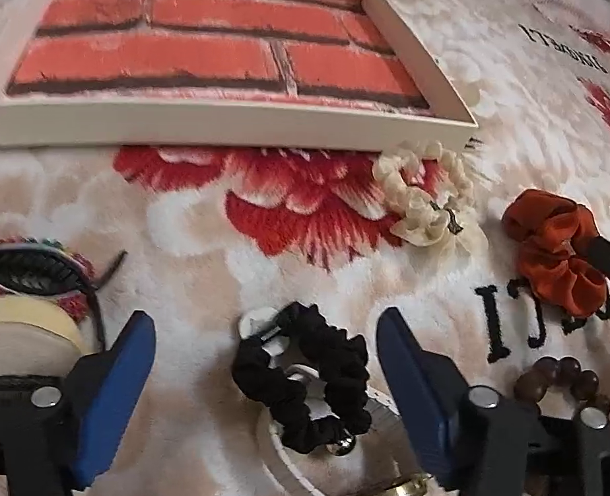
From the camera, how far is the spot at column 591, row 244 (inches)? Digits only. 8.6
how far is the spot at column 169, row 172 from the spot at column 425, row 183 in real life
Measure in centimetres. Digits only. 17.0
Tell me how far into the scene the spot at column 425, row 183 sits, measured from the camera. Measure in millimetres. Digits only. 274
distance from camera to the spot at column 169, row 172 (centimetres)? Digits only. 21.5
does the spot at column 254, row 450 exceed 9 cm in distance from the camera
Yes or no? yes
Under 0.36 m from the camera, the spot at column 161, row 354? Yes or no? yes
